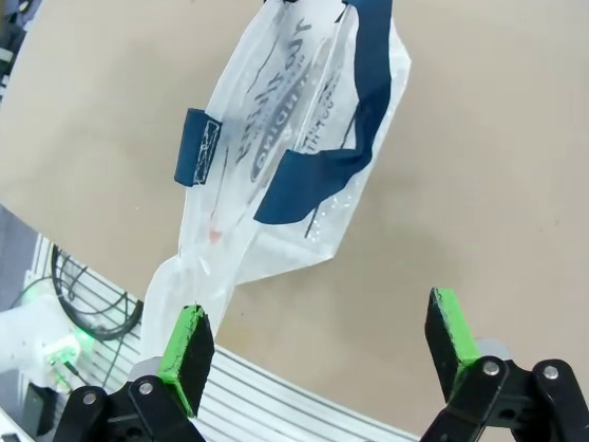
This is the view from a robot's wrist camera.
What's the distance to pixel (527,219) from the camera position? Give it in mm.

374mm from the camera.

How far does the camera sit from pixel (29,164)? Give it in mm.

Looks like 534mm.

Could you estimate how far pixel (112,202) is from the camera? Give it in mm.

The depth is 489mm.

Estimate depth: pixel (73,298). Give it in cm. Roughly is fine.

It's about 68cm away.

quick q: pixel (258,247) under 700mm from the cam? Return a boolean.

True

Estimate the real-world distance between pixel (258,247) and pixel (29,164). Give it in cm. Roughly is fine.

That's roughly 44cm.

